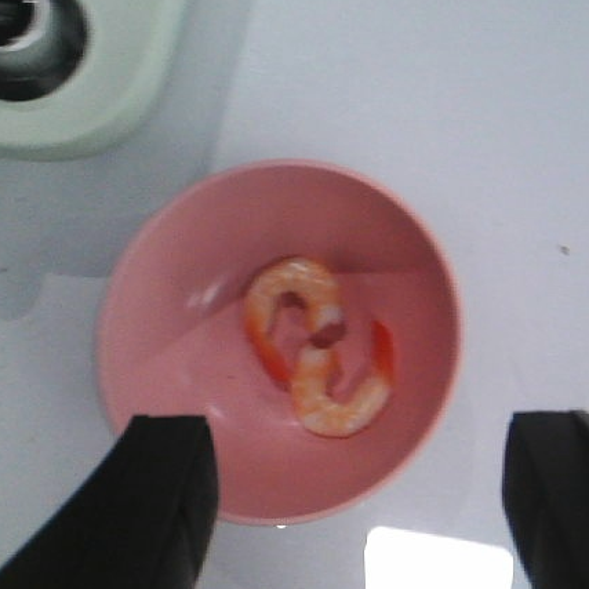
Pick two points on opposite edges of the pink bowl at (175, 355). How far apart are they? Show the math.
Actual size ~ 13.1 cm
Edge pixels: (145, 226), (418, 446)
Size in the image = sqrt((418 - 145)**2 + (446 - 226)**2) = 351 px
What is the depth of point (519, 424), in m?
0.11
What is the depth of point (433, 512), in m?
0.30
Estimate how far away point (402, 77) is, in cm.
33.4
